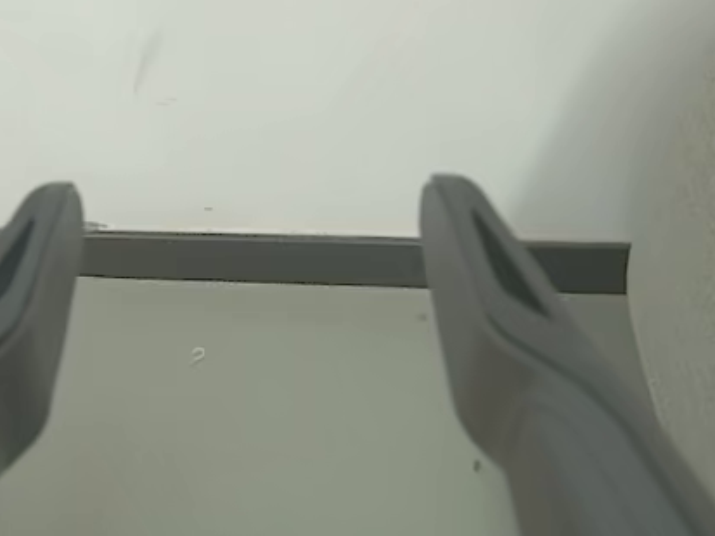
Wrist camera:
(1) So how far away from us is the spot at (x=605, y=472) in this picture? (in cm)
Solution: It's about 7.7 cm away.
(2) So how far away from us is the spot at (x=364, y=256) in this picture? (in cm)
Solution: It's about 56.6 cm away.
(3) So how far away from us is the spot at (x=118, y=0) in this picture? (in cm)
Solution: It's about 41.8 cm away.
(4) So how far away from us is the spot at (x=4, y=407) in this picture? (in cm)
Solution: It's about 8.2 cm away.
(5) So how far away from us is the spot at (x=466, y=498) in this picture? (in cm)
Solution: It's about 50.2 cm away.
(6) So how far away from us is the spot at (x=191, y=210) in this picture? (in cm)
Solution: It's about 54.0 cm away.
